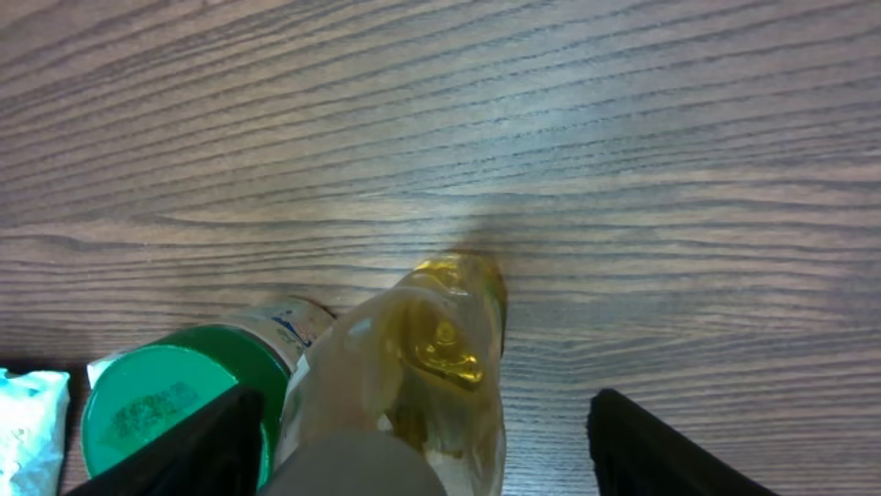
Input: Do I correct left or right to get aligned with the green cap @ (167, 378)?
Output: Left
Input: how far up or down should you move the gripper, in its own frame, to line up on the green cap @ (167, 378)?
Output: Down 24 mm
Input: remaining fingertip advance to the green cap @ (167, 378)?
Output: Approximately 37 mm
